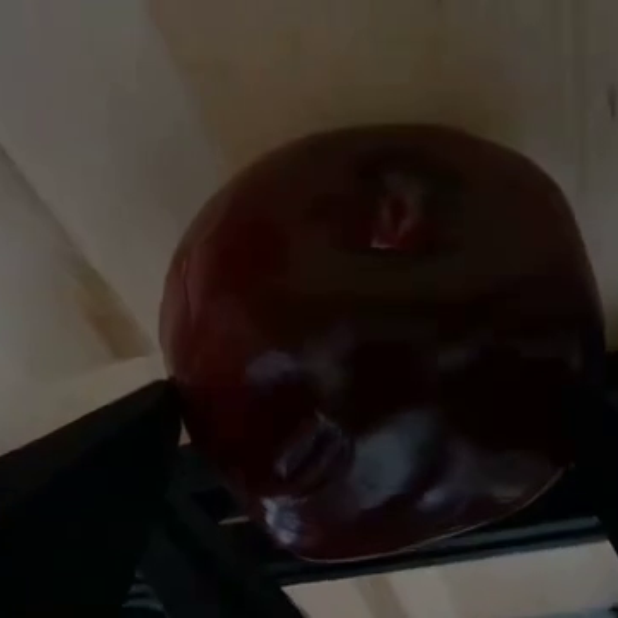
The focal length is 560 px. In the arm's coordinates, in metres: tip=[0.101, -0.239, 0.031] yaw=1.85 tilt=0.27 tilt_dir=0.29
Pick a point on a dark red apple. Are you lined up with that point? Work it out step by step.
Dark red apple: pixel (380, 309)
Spot straight below the gripper: (383, 410)
Offset right in the picture ≈ -0.002 m
Offset up in the picture ≈ 0.029 m
Picture right, in the arm's axes = (cos(yaw), sin(yaw)) = (cos(1.85), sin(1.85)) = (-0.276, 0.961)
Picture up, in the arm's axes = (-sin(yaw), cos(yaw)) = (-0.961, -0.276)
Move = offset right × picture right + offset up × picture up = -0.002 × (-0.276, 0.961) + 0.029 × (-0.961, -0.276) = (-0.027, -0.010) m
Target = tip + move = (0.101, -0.239) + (-0.027, -0.010) = (0.074, -0.249) m
Length of the move = √((-0.027)² + (-0.010)²) = 0.029 m
Lined up (within 0.02 m)? 0.029 ≥ 0.02, so no
